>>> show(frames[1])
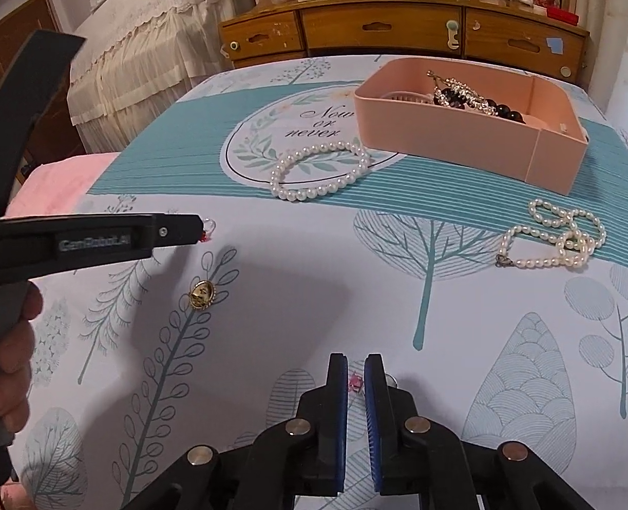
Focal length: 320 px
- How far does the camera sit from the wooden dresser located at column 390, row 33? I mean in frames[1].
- 29in
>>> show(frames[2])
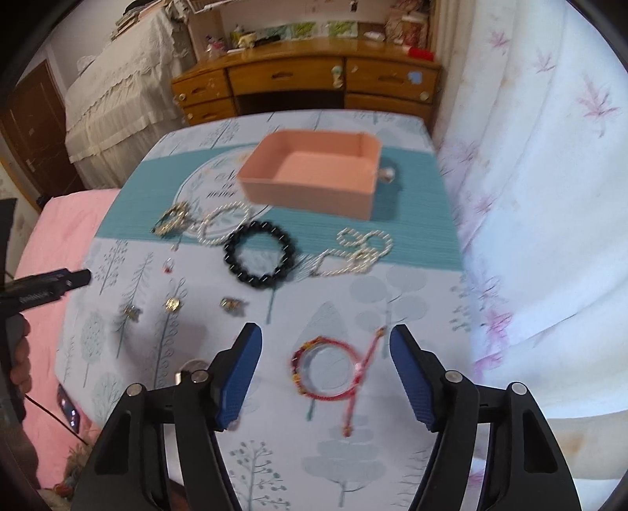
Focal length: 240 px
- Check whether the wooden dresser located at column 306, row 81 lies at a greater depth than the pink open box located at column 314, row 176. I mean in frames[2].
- yep
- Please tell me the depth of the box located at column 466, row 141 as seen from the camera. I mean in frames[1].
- 8in
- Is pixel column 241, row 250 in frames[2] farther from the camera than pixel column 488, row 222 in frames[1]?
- yep
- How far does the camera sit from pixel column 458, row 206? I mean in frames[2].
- 20in
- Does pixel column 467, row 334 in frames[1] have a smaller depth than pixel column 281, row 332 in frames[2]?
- yep
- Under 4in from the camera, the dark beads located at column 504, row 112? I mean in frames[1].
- nope
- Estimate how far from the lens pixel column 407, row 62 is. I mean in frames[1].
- 11in
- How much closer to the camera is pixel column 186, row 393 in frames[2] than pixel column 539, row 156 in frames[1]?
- 4in
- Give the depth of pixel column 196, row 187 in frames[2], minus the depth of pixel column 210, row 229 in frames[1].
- 5in
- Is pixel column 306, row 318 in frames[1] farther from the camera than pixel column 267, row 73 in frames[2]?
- nope
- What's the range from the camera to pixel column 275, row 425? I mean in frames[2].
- 8in
